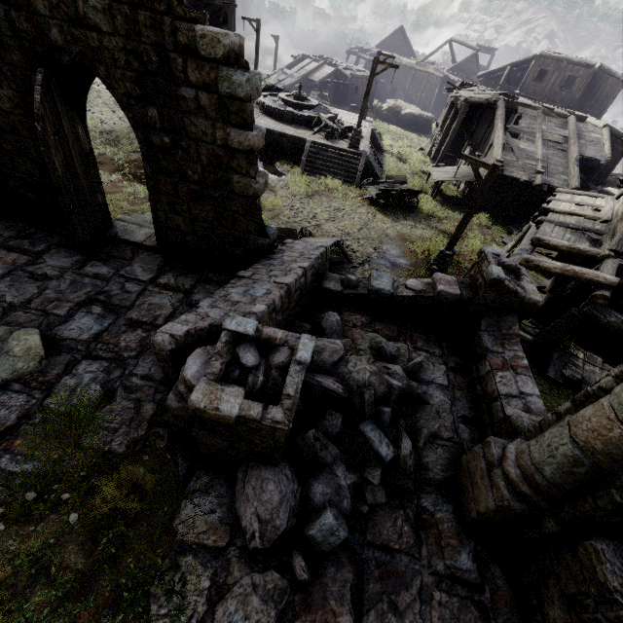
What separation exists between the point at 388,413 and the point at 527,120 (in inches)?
955

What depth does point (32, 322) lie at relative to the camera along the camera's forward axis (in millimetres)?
6316

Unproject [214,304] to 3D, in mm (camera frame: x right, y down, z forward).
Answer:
(-1826, -138, 5871)

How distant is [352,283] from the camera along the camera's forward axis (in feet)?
28.0

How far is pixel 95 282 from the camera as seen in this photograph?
7.45m

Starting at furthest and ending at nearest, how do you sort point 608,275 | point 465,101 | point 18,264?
1. point 465,101
2. point 608,275
3. point 18,264

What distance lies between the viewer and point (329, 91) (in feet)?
114

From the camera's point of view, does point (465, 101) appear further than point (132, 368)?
Yes

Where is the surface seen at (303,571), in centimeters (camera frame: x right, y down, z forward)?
(-11, 341, 408)

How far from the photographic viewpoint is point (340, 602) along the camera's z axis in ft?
13.7

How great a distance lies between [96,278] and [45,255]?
157 centimetres

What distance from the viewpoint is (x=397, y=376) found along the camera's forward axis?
656cm

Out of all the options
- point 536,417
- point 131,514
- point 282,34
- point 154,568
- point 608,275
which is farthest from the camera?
point 282,34

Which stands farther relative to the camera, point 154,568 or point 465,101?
point 465,101

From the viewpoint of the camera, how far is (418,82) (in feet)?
136

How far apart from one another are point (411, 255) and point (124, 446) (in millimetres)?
13554

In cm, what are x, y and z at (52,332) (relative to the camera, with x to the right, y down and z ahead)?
(-520, 42, 624)

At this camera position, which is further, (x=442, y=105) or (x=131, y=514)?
(x=442, y=105)

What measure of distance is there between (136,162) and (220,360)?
56.4ft

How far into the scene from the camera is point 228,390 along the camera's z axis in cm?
407

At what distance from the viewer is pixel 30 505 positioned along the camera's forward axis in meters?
4.22

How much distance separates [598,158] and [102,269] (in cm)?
2782

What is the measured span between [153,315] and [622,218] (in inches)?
660
